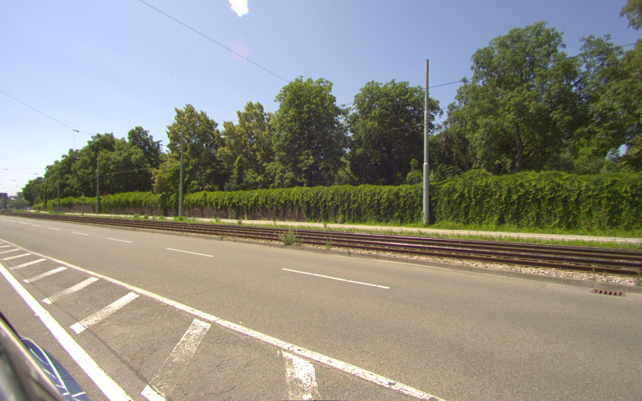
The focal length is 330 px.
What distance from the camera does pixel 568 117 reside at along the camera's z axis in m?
21.2

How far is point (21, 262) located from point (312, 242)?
10127 millimetres

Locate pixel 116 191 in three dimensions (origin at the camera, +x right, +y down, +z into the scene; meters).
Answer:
(-38.04, -1.40, 63.77)

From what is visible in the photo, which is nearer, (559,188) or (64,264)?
(64,264)

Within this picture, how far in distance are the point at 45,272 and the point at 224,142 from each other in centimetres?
4138

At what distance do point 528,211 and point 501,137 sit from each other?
7354 millimetres

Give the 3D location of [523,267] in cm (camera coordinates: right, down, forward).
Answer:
(528, 169, 851)

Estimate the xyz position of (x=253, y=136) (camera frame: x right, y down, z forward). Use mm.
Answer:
(-8910, -8820, 47828)

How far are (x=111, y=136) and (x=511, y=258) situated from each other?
81.1m

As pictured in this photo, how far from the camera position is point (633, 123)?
769 inches

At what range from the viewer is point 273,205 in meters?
31.3

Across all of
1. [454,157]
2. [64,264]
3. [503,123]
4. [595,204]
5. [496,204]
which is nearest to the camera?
[64,264]

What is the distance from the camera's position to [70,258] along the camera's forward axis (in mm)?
9746

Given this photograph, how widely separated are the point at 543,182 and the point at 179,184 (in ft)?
127

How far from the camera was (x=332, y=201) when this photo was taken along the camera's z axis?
1036 inches

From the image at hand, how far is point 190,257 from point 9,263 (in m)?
4.50

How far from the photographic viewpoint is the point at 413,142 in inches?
1246

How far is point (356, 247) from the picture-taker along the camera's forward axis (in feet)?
40.1

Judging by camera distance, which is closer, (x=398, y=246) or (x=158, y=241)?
(x=398, y=246)

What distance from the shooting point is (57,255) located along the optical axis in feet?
33.2

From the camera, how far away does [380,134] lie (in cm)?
3058

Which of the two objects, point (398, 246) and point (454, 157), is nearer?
point (398, 246)

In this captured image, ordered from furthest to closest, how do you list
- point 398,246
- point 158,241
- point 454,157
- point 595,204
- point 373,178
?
point 454,157 → point 373,178 → point 595,204 → point 158,241 → point 398,246
